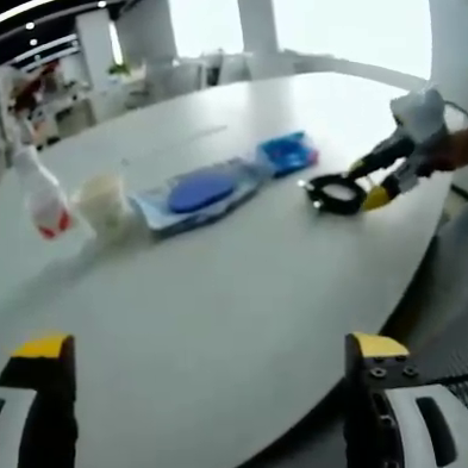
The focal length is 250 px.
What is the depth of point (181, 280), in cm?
28.6
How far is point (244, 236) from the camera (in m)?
0.327
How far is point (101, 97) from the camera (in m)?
2.566
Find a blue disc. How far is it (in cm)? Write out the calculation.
Pixel: (198, 191)
Opposite edges: (168, 203), (232, 176)
Size in the image = sqrt((232 - 168)^2 + (203 - 176)^2) = 69 px
True size ≈ 11.6 cm
Depth = focal length * true size / size in the image = 250 * 11.6 / 69 = 42.0 cm
